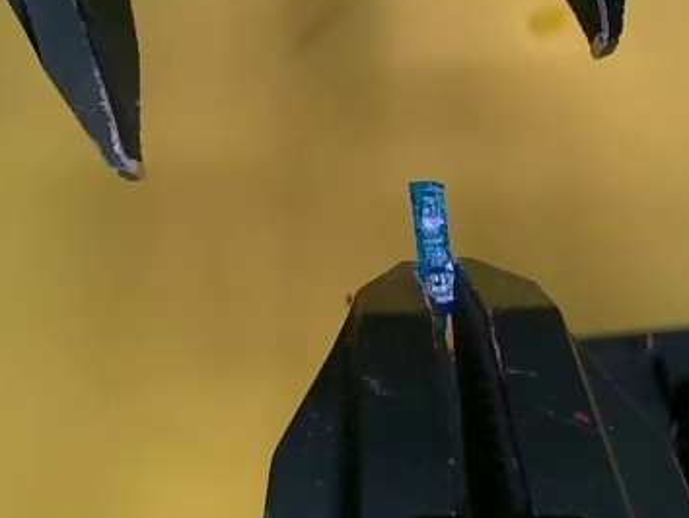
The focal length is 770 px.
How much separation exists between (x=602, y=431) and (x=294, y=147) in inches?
5.28

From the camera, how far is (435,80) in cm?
19.5

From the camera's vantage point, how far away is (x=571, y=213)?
179 millimetres

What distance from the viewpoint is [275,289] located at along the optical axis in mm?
174

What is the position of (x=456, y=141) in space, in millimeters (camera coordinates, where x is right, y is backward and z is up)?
(28, -187, 29)

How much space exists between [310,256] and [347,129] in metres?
0.04

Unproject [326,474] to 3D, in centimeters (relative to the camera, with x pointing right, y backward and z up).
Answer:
(-0.2, -6.7, -1.8)

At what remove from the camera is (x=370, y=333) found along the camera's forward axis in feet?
0.25

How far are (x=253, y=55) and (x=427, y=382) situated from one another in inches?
5.82

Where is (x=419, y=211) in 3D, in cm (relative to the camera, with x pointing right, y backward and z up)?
(1.1, -11.0, 0.7)

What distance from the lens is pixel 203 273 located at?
0.577ft

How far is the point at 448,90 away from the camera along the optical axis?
0.635 feet

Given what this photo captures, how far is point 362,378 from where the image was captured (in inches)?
2.79

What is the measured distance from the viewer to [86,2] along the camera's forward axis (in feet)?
0.39

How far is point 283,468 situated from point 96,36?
8.1 centimetres

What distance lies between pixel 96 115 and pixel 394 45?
0.10m

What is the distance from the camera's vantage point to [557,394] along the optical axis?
68 mm
